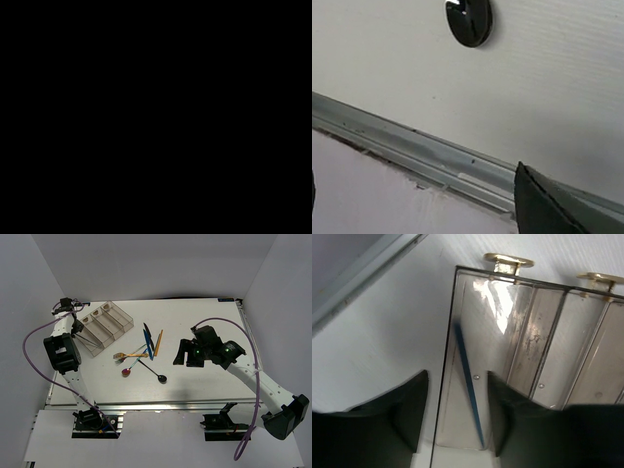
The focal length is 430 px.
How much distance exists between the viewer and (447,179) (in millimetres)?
401

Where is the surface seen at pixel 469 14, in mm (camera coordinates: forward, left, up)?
(313, 0, 74)

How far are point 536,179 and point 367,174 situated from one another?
334 millimetres

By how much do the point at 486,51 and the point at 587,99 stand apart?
0.084 metres

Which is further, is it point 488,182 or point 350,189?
point 350,189

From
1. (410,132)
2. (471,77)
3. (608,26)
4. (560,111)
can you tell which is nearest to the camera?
(608,26)

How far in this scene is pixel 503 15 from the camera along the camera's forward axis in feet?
1.053

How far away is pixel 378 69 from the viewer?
388 mm

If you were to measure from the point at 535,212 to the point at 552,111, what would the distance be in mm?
213

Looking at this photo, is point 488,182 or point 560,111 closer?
point 560,111

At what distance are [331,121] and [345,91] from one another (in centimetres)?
5.3

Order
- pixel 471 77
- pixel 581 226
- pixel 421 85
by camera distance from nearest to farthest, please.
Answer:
pixel 581 226, pixel 471 77, pixel 421 85

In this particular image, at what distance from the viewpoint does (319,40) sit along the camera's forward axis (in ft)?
1.342

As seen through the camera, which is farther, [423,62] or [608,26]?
[423,62]

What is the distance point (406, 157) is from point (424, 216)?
0.202ft

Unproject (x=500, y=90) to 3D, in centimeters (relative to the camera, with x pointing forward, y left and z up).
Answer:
(34.2, -2.5, 2.1)

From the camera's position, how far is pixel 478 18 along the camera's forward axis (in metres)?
0.311

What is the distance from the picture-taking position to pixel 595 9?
0.292 metres

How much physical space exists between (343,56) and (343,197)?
161 millimetres

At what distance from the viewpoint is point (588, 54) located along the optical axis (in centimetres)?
30.4

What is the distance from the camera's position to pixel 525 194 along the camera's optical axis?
0.136 m

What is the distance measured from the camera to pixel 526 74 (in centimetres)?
32.8

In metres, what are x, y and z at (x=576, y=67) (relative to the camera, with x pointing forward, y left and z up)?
(0.310, -0.077, 0.035)
